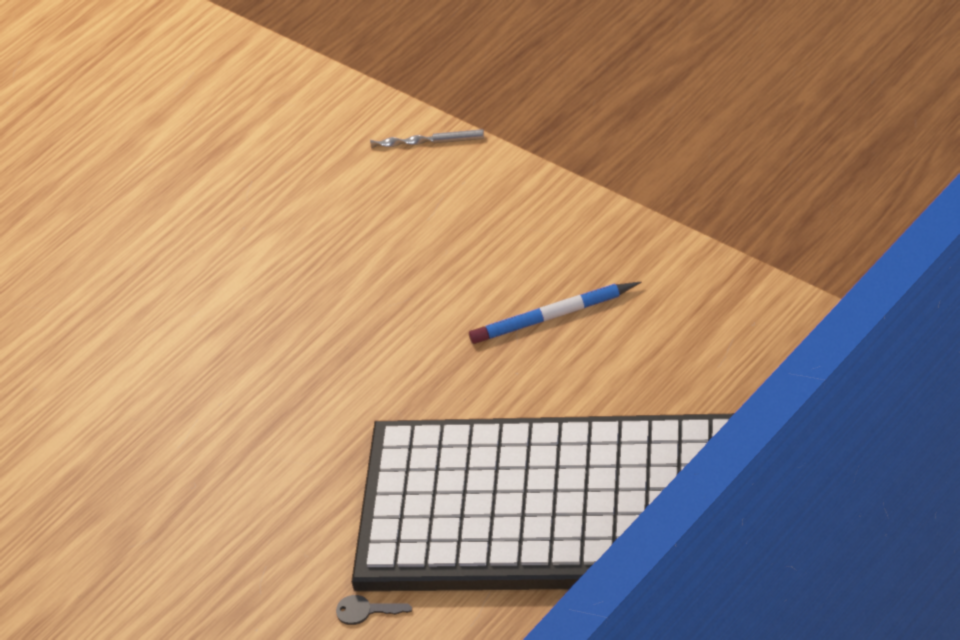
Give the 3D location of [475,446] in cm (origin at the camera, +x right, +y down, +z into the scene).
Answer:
(-0.3, 8.0, 156.1)

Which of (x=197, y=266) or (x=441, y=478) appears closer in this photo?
(x=441, y=478)

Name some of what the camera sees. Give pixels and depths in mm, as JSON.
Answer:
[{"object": "pen", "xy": [549, 312], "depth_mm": 1642}]

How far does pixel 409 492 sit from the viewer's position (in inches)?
60.60

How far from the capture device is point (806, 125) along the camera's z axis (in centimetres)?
292.9

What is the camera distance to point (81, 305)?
171.4 cm

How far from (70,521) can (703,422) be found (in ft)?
1.343

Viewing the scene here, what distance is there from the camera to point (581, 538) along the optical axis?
4.919 ft

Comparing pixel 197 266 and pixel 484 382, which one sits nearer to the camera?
pixel 484 382

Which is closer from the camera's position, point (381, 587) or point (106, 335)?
point (381, 587)

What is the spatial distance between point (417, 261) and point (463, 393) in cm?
13.1

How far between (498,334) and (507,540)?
0.183 m

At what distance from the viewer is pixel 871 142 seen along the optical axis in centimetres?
289.5

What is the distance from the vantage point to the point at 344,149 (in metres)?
1.792

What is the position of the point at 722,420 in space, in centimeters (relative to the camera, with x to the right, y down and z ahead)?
(15.2, 6.3, 154.7)

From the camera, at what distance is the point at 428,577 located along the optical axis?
1.494 metres

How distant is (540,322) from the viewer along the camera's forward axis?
1645mm

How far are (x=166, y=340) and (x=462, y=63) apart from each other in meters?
1.457
